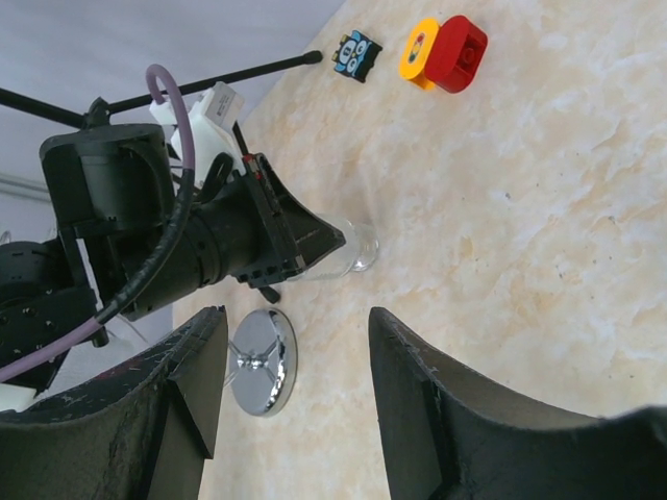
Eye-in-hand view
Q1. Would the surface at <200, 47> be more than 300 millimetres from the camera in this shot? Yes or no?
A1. Yes.

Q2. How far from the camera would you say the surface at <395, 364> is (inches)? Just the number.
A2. 4.2

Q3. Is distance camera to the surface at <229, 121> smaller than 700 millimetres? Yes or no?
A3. Yes.

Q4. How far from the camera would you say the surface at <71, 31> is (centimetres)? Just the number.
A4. 61.9

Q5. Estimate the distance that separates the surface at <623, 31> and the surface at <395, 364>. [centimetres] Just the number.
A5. 36.7

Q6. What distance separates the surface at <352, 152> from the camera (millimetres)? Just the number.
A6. 566

